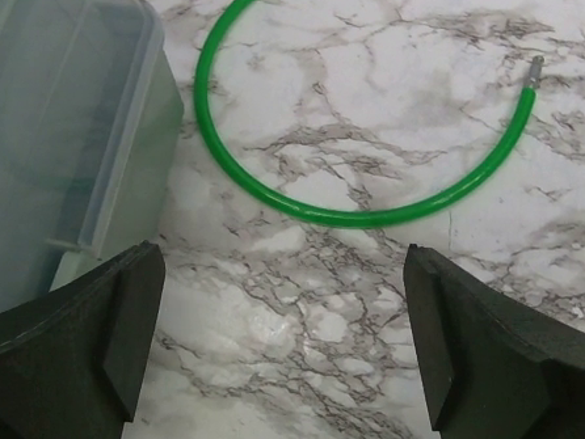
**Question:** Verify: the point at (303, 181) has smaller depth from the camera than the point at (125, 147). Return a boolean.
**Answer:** False

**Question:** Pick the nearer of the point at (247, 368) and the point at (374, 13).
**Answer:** The point at (247, 368).

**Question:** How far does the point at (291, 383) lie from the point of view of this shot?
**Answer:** 36.2 centimeters.

